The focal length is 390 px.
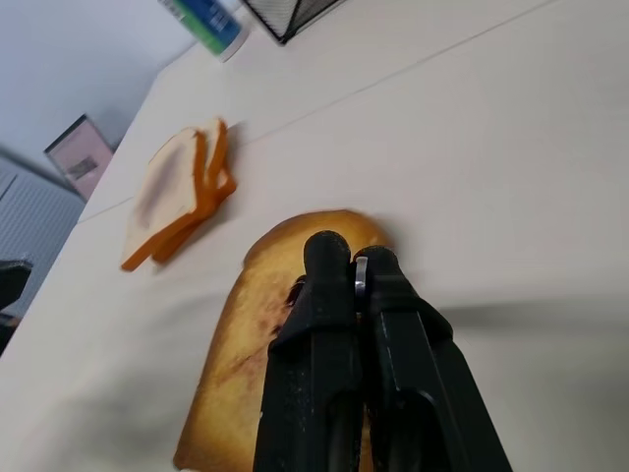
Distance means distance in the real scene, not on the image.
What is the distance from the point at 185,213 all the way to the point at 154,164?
0.406ft

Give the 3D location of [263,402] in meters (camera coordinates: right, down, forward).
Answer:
(-0.007, 0.026, 0.061)

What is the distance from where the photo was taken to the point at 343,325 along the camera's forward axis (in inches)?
2.60

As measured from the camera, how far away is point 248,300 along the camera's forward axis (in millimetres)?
225

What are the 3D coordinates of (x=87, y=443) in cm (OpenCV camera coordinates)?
(-17.5, 16.4, 30.2)

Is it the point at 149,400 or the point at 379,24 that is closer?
the point at 149,400

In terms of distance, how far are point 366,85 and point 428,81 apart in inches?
2.25

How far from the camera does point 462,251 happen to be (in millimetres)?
171

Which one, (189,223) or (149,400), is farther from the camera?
(189,223)

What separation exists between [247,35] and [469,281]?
0.524m

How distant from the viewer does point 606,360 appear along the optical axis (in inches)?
4.73

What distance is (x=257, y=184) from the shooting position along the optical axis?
1.061 ft

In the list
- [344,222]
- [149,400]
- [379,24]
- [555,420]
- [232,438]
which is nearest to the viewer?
[555,420]

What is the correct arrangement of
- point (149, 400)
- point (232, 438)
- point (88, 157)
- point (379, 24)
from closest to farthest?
point (232, 438) < point (149, 400) < point (379, 24) < point (88, 157)

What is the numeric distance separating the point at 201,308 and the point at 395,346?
246mm

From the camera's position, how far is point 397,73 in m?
0.270

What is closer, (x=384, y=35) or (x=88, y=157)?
(x=384, y=35)

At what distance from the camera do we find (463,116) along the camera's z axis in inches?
8.25

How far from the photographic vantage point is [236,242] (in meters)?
0.300

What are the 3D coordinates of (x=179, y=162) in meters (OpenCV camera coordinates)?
(-0.123, -0.069, 0.365)

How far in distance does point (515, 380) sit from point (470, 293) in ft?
0.122

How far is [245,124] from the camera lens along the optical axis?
402mm

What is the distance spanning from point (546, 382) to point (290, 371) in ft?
0.349
